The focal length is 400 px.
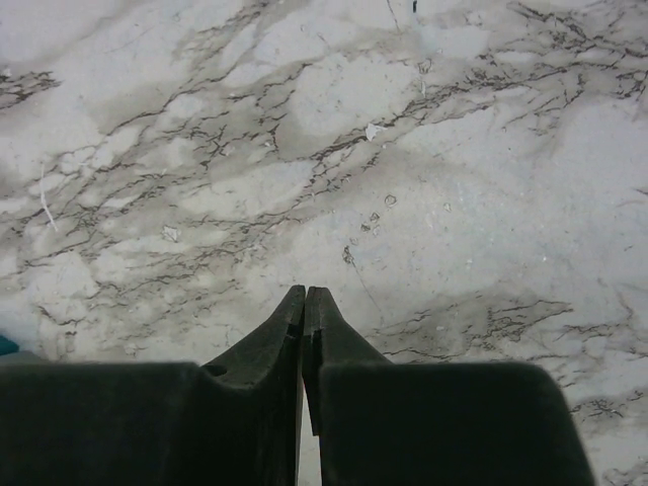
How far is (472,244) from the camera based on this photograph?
0.198 metres

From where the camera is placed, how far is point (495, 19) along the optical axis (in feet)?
0.659

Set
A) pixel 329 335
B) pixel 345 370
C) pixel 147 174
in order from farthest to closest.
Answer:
pixel 147 174 → pixel 329 335 → pixel 345 370

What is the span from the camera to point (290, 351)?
8.9 centimetres

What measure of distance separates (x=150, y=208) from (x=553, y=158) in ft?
0.699

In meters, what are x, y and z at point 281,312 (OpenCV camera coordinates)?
(-0.012, 0.019, 0.113)

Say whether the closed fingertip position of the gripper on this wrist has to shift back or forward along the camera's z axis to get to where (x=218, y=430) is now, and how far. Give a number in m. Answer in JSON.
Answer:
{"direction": "back", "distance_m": 0.114}

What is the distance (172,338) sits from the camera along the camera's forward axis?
217 mm

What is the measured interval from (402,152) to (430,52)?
0.054 metres

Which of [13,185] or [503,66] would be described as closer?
[503,66]

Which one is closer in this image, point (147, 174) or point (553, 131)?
point (553, 131)

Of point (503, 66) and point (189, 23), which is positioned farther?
point (189, 23)

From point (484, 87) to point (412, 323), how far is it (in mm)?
125

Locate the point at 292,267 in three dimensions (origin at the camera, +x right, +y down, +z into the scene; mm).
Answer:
(-18, 12, 210)

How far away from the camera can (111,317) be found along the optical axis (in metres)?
0.223

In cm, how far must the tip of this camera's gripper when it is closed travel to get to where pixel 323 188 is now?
7.7

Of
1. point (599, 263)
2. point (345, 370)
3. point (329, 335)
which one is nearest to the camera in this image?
point (345, 370)

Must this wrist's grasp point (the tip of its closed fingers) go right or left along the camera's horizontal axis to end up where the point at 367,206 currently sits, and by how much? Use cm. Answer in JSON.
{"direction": "right", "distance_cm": 2.8}

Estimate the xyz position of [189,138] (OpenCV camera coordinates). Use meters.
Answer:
(-0.076, -0.059, 0.221)

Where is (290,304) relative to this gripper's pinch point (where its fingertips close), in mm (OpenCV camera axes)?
(-4, 0, -28)

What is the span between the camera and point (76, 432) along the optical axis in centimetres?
3.1

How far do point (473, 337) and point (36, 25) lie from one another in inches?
12.08

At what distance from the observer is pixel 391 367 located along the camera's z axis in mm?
35

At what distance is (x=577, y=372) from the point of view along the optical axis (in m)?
0.189

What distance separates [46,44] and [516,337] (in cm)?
31.2

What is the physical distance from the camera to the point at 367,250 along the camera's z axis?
0.672ft

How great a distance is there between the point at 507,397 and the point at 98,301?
240 millimetres
